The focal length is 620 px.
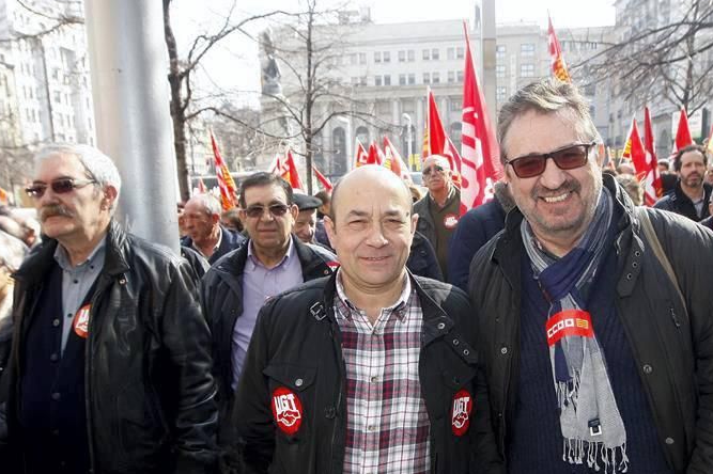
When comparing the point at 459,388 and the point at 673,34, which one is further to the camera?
the point at 673,34

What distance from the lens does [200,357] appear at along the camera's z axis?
2447mm

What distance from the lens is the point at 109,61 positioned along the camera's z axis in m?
2.86

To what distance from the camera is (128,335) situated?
2.35m

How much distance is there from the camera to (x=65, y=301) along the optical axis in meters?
2.46

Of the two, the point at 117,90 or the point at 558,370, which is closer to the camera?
the point at 558,370

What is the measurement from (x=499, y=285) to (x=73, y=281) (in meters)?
1.65

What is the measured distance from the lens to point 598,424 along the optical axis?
5.75 feet

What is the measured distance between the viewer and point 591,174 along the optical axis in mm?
1835

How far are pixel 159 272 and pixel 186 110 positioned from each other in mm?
8721

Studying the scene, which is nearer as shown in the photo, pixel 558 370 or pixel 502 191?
pixel 558 370

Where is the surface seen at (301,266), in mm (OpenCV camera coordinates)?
(-287, 161, 3332)

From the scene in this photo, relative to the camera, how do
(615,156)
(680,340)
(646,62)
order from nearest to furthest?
(680,340) → (646,62) → (615,156)

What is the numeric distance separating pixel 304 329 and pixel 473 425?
2.18ft

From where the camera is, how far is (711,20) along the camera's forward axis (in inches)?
530

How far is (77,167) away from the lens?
241 centimetres

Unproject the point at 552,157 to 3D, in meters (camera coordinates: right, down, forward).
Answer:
(0.58, -0.24, 1.83)

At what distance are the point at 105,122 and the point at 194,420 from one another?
1.41 meters

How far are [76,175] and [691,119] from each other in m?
14.9

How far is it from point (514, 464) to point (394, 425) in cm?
45

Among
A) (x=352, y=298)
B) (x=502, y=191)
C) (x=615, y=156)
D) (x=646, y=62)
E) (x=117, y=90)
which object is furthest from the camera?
(x=615, y=156)

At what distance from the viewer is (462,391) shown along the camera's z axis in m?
1.95

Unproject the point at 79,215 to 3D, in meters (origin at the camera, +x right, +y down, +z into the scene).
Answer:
(-1.03, -0.08, 2.39)
